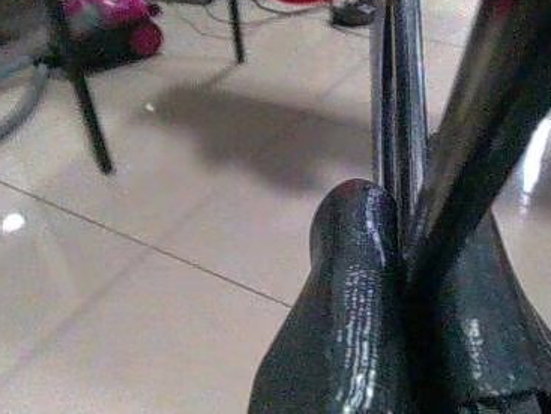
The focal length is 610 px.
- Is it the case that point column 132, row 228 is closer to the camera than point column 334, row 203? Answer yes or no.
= no
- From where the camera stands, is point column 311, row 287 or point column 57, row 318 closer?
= point column 311, row 287
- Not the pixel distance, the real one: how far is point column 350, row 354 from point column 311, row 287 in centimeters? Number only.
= 1.3
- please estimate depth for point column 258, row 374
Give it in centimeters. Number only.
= 7.4
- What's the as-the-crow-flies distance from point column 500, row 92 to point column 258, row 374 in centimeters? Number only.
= 4.3
